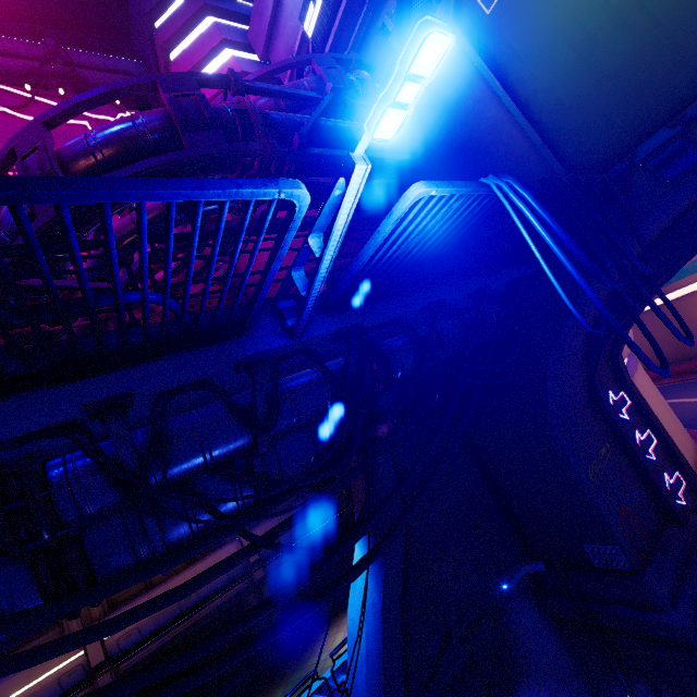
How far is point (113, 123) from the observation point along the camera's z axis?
21.6ft

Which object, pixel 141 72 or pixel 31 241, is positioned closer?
pixel 31 241

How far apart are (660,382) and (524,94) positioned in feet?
147

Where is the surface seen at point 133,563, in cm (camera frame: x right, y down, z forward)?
(-291, 291, 471)

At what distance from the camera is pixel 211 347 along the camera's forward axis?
397 centimetres

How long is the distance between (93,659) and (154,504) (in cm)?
1168

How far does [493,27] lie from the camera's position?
7305 millimetres

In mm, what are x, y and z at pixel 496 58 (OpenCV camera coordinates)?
(3144, -6184, 7426)

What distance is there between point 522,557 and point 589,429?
4.48 m

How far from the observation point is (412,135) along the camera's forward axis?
10188 millimetres

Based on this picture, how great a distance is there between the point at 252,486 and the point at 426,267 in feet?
14.5

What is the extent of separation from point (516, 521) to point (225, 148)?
1281 centimetres

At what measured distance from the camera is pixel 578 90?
6500 millimetres

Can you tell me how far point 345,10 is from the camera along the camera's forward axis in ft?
40.2

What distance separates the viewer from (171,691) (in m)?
4.00

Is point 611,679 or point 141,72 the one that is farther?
point 141,72

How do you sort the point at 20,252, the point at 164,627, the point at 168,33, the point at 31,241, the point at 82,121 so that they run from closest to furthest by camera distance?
1. the point at 31,241
2. the point at 20,252
3. the point at 164,627
4. the point at 82,121
5. the point at 168,33

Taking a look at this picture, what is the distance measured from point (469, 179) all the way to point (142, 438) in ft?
31.0

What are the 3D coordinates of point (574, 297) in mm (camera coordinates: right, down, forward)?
(5233, -1173, 8070)

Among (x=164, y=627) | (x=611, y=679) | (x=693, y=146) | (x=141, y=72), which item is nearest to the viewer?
(x=693, y=146)

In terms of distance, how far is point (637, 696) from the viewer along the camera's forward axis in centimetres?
901

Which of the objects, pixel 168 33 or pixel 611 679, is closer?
pixel 611 679

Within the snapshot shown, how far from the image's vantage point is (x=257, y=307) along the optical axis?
3750 mm
